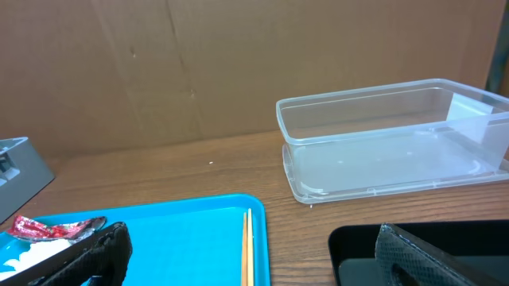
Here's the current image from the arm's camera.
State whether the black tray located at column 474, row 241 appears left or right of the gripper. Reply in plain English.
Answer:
Aligning the TCP with the black tray located at column 474, row 241 requires a shift to the right.
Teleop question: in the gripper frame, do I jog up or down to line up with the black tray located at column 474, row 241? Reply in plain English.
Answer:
To aim directly at the black tray located at column 474, row 241, the end effector must shift, in its own frame, down.
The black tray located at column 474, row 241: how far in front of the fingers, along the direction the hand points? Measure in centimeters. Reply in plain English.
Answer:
The approach-axis offset between the TCP and the black tray located at column 474, row 241 is 12.2 centimeters.
